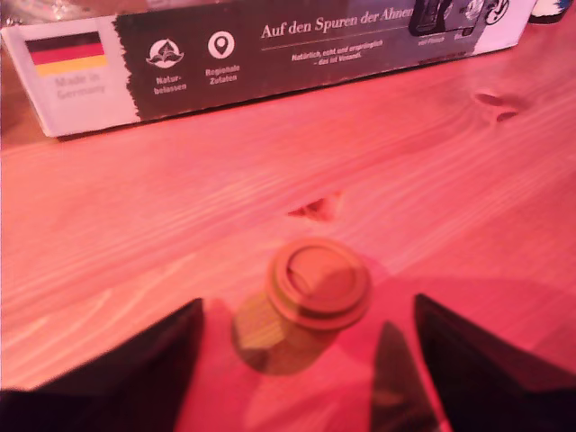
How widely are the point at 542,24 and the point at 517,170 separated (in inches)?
8.14

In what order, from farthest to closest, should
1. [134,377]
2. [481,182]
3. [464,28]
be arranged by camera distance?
[464,28], [481,182], [134,377]

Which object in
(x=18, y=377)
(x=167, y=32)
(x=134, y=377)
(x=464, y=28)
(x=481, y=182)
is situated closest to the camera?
(x=134, y=377)

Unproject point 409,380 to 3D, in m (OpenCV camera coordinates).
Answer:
(0.037, 0.050, 0.128)

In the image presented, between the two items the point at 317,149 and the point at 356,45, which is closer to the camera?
the point at 317,149

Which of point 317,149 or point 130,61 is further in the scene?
point 317,149

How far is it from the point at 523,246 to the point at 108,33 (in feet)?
0.62

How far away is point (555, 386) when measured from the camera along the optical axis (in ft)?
0.24

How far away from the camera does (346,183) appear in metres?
0.19

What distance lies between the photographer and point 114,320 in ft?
0.44

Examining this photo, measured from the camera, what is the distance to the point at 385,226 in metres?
0.17

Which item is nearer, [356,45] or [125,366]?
[125,366]

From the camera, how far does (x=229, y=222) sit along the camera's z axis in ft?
0.54

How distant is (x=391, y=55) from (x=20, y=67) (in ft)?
0.62

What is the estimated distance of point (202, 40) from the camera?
0.18 meters

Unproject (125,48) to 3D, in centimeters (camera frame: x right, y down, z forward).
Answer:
(-6.9, -7.2, 17.1)

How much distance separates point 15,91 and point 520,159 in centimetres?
26.3

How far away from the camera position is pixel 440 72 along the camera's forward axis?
0.26 metres

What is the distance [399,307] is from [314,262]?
4.6cm

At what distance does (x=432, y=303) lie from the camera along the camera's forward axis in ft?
0.39

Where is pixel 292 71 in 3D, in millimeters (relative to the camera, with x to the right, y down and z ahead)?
(1, -79, 217)

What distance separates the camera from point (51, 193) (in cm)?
16.7

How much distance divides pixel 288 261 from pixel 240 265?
0.130 feet
